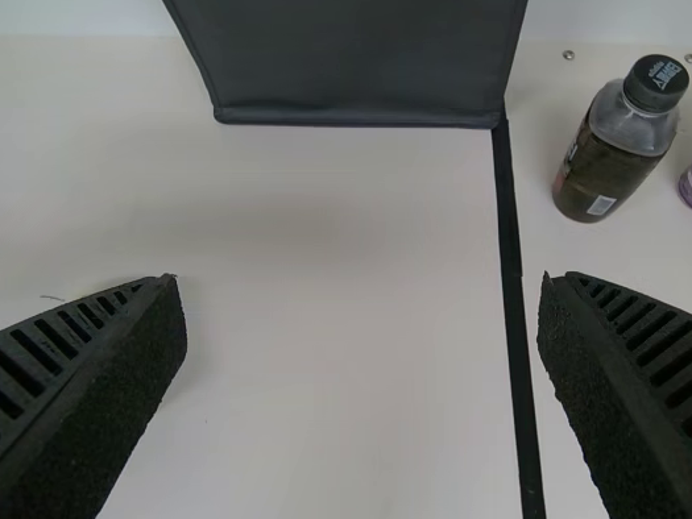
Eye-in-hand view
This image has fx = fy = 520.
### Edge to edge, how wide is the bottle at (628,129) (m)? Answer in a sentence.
The real-world width of the bottle at (628,129) is close to 0.064 metres.

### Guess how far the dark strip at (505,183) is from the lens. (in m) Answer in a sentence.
Along the camera's viewing axis, the dark strip at (505,183) is 0.516 metres out.

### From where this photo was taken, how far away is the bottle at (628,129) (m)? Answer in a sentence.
The camera depth at the bottle at (628,129) is 0.383 metres.

